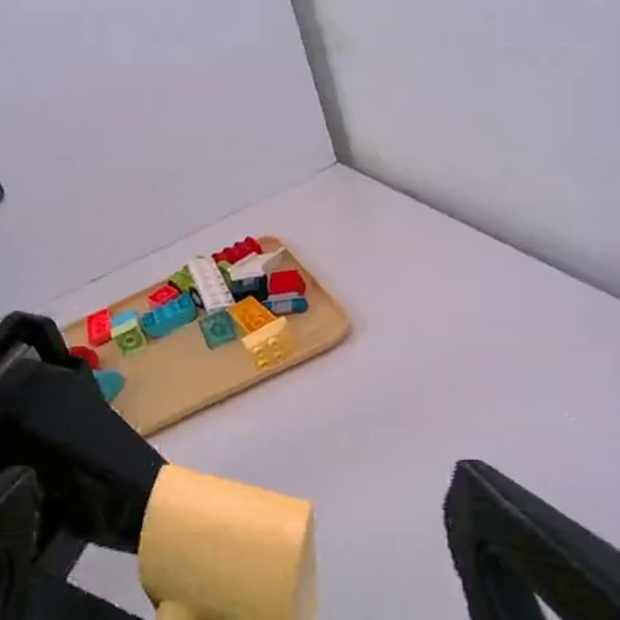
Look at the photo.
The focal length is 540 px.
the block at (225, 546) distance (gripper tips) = 1.3cm
